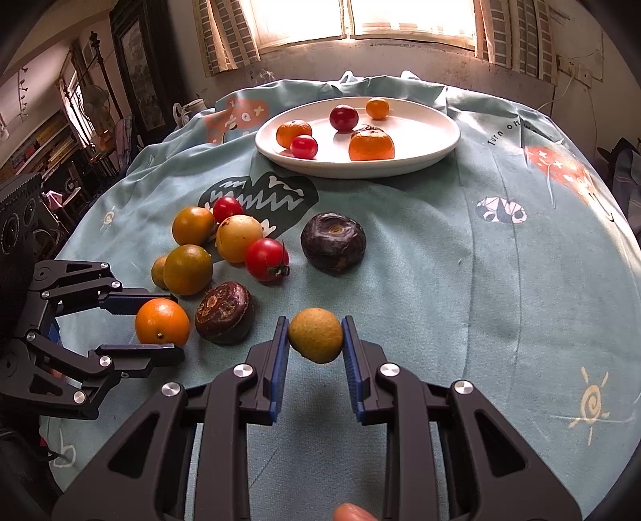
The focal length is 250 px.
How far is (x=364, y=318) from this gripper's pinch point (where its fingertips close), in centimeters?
2.9

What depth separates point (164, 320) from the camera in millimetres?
127

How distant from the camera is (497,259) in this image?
0.141 m

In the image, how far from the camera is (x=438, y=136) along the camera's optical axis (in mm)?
260

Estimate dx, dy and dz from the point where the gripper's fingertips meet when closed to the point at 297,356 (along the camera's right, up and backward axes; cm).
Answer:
(-1.3, -1.9, -0.7)

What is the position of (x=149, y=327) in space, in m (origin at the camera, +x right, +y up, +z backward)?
(-0.104, -0.041, -0.122)

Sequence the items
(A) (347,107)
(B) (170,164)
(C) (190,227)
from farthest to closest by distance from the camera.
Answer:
(B) (170,164) > (A) (347,107) > (C) (190,227)

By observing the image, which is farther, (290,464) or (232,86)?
(232,86)

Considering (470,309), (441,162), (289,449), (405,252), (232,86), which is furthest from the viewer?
(232,86)

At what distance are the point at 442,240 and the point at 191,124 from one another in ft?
1.559

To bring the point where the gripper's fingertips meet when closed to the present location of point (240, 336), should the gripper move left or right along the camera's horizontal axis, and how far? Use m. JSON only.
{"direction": "left", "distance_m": 0.048}

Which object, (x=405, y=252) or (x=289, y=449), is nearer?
(x=289, y=449)

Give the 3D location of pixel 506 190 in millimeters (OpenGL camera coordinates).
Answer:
(180, 68, -176)

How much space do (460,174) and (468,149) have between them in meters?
0.054

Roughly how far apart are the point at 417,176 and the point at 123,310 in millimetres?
276

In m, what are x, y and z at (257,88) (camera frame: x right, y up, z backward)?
(-0.115, 0.329, -0.375)

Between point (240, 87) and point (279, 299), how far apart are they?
4.726 feet

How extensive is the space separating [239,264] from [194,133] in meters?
0.329

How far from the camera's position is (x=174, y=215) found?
0.828 feet

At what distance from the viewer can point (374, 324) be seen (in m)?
0.136

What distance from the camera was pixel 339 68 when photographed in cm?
86.5

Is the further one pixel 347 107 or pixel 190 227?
pixel 347 107

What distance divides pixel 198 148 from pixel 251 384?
1.243 ft

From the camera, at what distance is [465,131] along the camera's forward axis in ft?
0.899

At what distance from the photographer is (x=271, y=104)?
384 mm

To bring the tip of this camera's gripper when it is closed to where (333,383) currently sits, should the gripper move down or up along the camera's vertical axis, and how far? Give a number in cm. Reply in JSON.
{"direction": "down", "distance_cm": 2.9}

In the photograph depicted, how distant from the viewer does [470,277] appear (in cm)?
13.9
